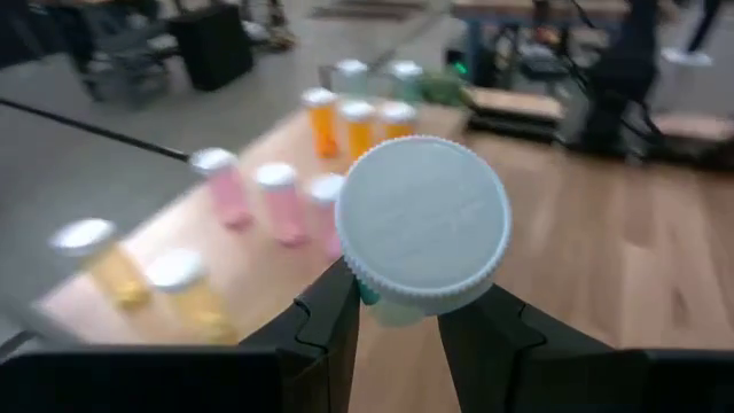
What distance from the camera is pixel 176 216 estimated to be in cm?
32.6

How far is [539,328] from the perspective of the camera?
0.214 ft

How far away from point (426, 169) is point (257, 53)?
429.9 centimetres

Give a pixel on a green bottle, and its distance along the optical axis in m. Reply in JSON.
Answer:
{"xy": [422, 224], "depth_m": 0.061}

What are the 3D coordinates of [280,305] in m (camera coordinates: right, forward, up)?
(-0.059, 0.245, -0.063)

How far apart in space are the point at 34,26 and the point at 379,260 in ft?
16.273

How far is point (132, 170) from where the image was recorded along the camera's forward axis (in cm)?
231.4

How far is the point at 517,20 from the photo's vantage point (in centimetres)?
144.5

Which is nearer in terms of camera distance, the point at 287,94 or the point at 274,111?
the point at 274,111

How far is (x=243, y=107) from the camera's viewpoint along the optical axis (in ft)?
9.575

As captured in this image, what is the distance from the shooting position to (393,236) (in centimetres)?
6.1

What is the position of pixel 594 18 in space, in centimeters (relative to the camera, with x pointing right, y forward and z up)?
(80.0, 130.5, 67.8)

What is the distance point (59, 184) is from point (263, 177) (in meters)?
2.716

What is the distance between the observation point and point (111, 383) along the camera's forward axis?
34 mm

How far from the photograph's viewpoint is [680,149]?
0.552 meters

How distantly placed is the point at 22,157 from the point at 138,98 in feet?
3.242

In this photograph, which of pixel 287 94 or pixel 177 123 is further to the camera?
pixel 287 94

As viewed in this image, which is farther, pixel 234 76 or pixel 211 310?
pixel 234 76
